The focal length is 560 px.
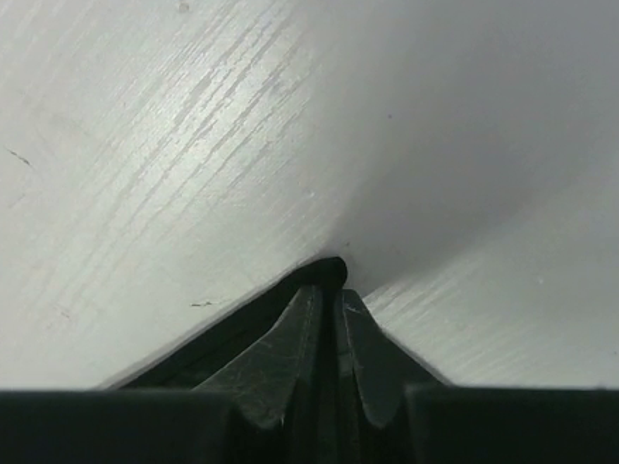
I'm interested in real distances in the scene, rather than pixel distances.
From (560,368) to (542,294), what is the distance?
0.090 ft

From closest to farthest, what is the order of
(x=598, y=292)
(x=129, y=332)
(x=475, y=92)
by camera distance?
(x=475, y=92) → (x=598, y=292) → (x=129, y=332)

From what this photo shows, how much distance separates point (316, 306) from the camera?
0.423 ft

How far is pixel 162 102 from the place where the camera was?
13.3 centimetres

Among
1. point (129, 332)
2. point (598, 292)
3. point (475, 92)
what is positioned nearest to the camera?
point (475, 92)

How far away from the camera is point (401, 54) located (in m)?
0.121

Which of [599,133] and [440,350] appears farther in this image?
[440,350]

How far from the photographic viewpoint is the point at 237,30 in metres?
0.123

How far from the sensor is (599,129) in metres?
0.122

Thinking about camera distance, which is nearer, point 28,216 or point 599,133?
point 599,133

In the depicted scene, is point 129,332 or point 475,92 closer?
point 475,92

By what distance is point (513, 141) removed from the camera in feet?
0.415

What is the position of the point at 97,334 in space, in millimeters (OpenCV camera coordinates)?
(-64, 31, 172)

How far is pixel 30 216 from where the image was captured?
15.4 centimetres

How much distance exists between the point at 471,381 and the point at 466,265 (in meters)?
0.041

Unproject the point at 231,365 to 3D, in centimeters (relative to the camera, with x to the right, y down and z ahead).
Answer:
(-1.3, 2.2, 9.1)

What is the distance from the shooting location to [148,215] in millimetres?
149

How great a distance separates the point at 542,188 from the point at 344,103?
0.170 feet

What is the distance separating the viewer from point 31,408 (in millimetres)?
34

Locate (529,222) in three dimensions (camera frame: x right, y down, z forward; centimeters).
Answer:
(5.5, -0.2, 13.5)

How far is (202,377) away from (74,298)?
0.044 metres

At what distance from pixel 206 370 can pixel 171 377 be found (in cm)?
1.3

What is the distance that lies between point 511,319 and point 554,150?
0.162ft
